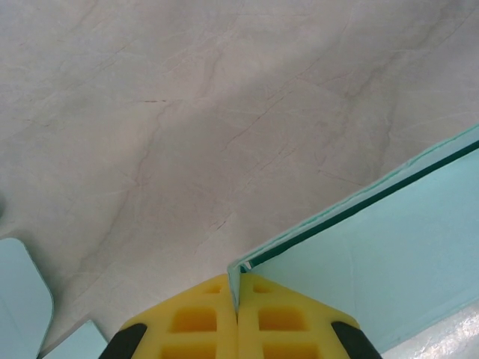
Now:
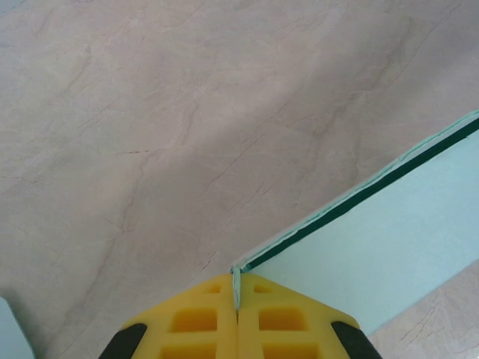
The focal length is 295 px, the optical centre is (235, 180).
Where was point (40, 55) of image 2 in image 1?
out of view
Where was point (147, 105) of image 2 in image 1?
[166, 49]
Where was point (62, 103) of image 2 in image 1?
[73, 41]
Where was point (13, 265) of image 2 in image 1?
[27, 209]
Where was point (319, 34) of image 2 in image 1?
out of view
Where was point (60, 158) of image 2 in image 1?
[72, 103]
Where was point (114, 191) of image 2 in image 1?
[129, 142]
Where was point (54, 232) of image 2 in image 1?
[67, 180]
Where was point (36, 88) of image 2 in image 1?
[44, 21]
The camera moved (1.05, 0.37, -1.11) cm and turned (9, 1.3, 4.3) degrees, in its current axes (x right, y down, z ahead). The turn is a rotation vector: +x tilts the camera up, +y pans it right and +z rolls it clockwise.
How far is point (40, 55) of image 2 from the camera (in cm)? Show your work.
Same point in image 1: out of view, so can't triangulate
Depth by eye: about 30.5 cm
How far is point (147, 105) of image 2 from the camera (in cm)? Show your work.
Same point in image 1: (166, 49)
Lens distortion: small
With the camera's turn undone = (166, 49) rotated by (-9, -1.3, -4.3) degrees = (155, 106)
Shift in x = 155 - 147 = 8 px, too small to triangulate
Depth by eye: about 26.9 cm
